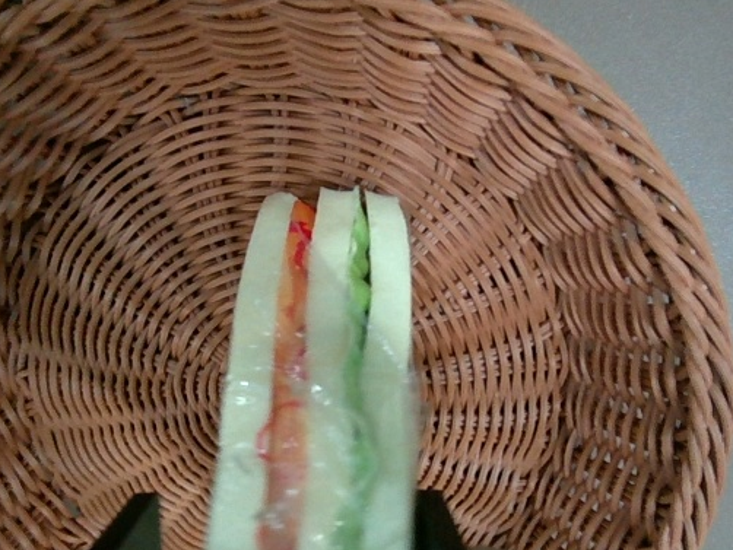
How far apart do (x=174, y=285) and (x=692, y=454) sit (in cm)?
18.0

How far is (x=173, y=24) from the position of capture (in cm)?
16.0

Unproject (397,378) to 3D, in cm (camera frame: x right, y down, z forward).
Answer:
(0.8, 2.8, 15.2)

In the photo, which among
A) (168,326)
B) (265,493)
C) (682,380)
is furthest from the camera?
(168,326)

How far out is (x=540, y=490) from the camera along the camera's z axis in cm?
21.7

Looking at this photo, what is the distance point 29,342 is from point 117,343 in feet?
0.120

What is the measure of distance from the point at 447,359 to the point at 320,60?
0.110 m

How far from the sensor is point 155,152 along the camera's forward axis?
19.7cm

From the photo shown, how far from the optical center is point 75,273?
21.1cm

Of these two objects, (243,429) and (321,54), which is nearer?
(243,429)

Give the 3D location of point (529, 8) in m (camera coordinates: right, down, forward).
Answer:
(0.054, -0.089, 0.188)

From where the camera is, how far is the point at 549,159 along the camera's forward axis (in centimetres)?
16.4

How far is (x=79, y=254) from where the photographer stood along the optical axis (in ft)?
0.689

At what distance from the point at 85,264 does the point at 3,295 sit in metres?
0.036

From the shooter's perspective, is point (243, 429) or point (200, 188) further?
point (200, 188)

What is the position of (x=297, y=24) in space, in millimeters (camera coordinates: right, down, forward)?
(-19, -70, 158)

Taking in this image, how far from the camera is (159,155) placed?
19.8cm

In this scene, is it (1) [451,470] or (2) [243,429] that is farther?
(1) [451,470]

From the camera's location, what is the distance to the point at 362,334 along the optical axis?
15.6 centimetres

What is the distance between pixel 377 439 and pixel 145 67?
5.22 inches

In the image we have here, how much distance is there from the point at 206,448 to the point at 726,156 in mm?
220

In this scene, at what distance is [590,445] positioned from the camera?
200 millimetres

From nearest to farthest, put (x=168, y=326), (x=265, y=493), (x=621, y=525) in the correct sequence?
1. (x=265, y=493)
2. (x=621, y=525)
3. (x=168, y=326)
